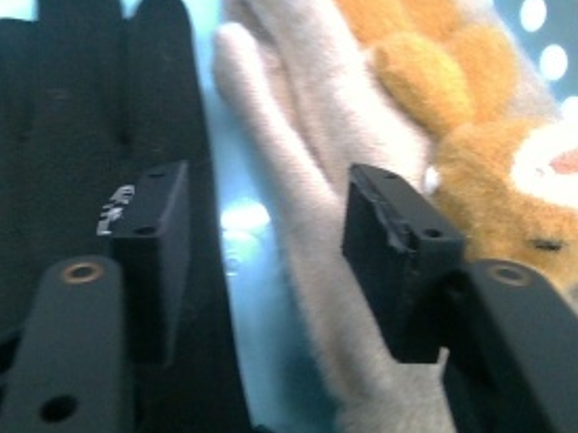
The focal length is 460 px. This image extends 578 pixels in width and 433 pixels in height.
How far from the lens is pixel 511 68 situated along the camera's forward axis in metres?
0.123

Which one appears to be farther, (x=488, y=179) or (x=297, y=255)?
(x=297, y=255)

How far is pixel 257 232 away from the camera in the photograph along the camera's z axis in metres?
0.147

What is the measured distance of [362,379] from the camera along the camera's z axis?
113 mm

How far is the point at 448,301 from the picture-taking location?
0.244ft

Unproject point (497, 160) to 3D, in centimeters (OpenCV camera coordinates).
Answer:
(4.2, -1.1, 9.7)

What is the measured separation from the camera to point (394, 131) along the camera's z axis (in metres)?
0.114

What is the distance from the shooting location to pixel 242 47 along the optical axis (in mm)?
127

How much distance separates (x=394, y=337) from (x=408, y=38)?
0.075 metres

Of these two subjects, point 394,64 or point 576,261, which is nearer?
point 576,261

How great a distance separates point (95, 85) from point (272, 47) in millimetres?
51

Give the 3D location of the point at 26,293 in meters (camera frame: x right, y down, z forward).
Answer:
(-0.062, 0.018, 0.102)

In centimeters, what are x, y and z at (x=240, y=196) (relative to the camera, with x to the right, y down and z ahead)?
(-1.6, -0.7, 14.8)

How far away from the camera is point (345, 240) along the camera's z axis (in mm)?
101

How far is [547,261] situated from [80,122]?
0.111 metres

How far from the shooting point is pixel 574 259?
0.309 ft

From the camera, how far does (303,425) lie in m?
0.138

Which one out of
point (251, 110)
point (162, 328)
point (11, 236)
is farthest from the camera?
point (251, 110)

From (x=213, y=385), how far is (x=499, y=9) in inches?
5.40

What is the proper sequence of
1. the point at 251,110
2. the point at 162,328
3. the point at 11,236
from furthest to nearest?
1. the point at 251,110
2. the point at 11,236
3. the point at 162,328

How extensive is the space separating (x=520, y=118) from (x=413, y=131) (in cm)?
2.2

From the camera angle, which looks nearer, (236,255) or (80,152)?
(80,152)
